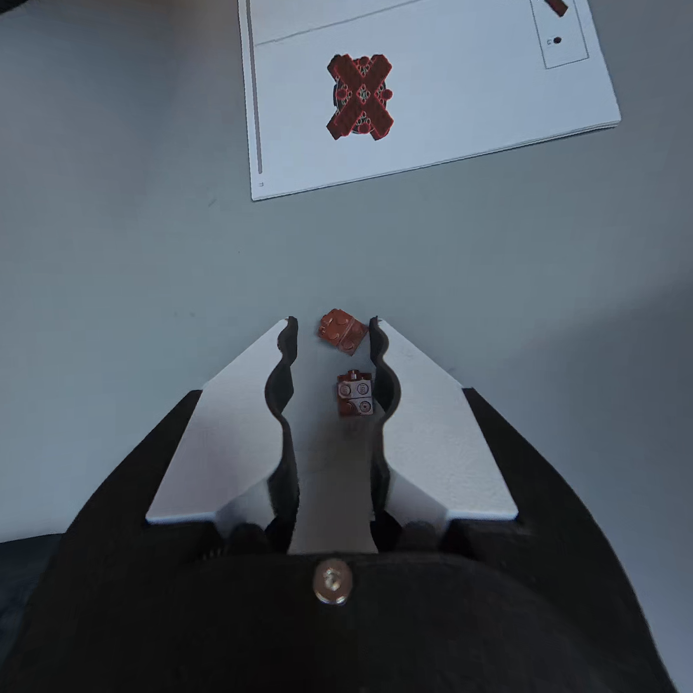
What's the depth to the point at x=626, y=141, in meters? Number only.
0.154

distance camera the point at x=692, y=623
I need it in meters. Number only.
0.126

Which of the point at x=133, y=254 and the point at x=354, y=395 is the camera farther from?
point at x=133, y=254

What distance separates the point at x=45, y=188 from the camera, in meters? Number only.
0.200

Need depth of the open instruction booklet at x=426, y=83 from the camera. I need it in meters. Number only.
0.173

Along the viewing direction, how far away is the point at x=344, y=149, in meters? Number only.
0.174

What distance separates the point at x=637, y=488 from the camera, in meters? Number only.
0.135

